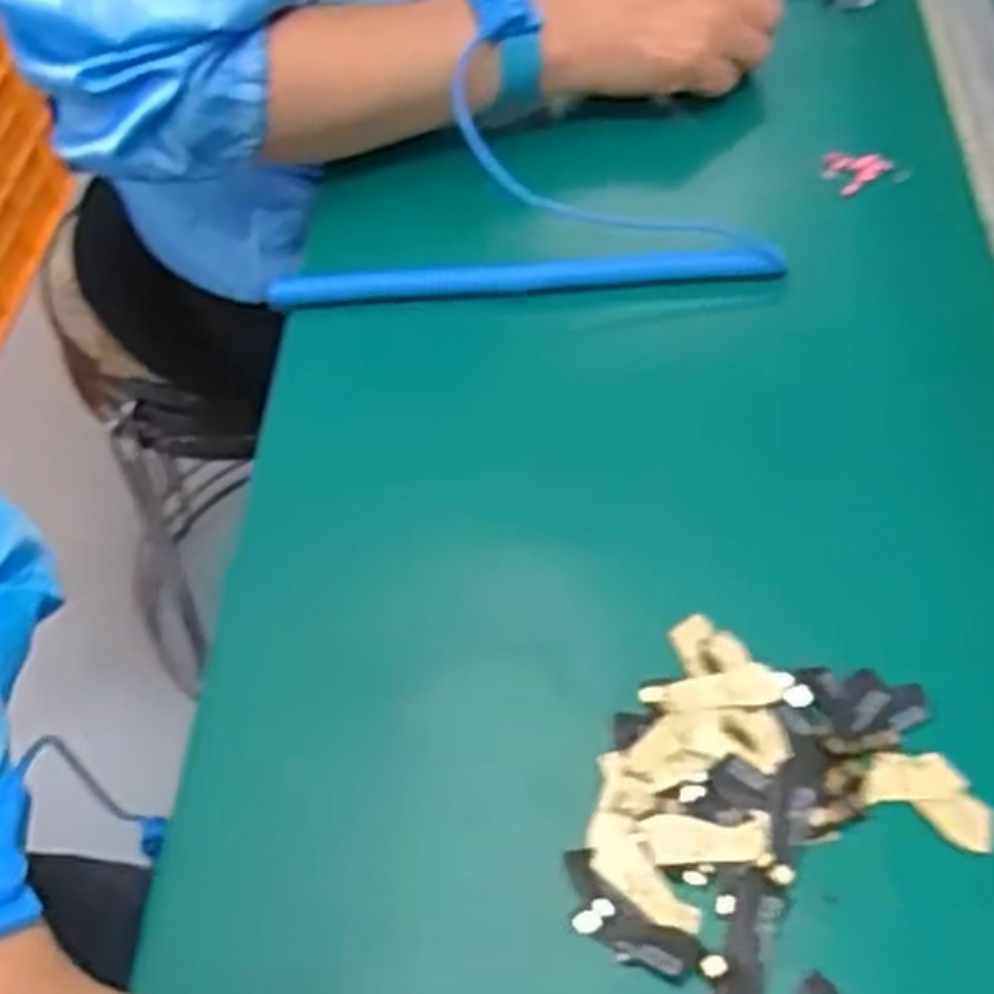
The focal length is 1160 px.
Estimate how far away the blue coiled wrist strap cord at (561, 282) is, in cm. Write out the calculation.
Opposite edges: (273, 297), (783, 259)
Real span ≈ 21.6 cm
Span in the image = sqrt((783 - 273)^2 + (297 - 259)^2) = 511 px
Distance = focal length * real span / span in the image = 1160 * 21.6 / 511 = 49.0 cm
